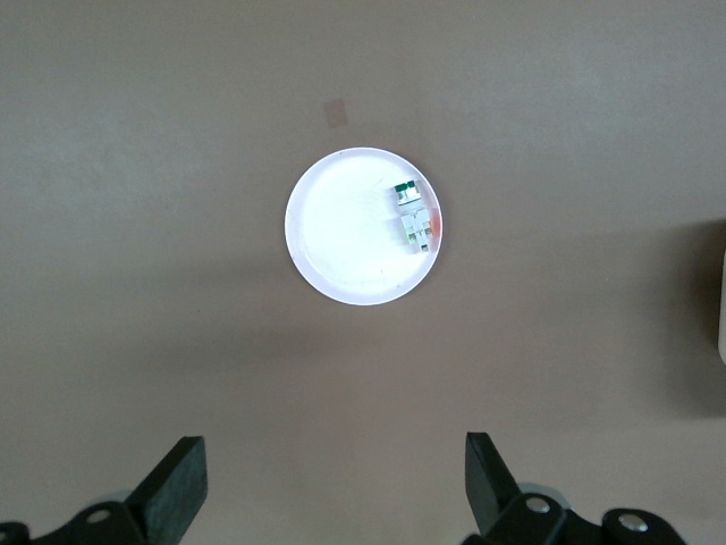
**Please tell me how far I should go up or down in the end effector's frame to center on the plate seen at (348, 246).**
You'd move 6.6 cm up.

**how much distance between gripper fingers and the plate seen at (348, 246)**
The gap is 38.3 cm.

